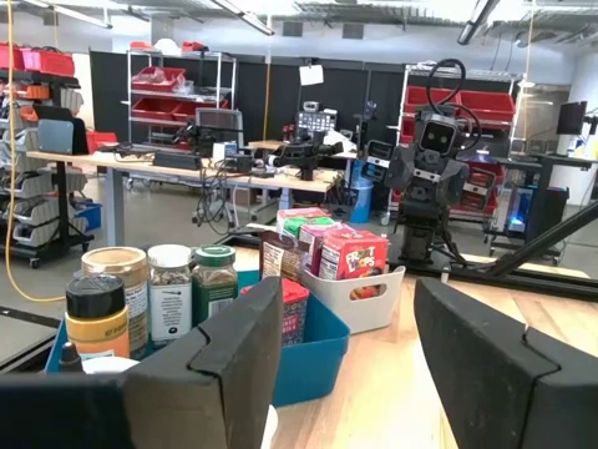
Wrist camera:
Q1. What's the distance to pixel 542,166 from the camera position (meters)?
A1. around 3.53 m

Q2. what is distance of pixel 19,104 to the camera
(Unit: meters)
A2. around 2.49 m

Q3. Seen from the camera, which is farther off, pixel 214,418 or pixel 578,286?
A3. pixel 578,286

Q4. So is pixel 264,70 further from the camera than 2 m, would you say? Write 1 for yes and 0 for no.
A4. 1

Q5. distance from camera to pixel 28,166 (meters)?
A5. around 2.60 m

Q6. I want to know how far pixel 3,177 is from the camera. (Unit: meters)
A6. around 2.66 m

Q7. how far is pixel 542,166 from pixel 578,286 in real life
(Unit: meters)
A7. around 3.35 m

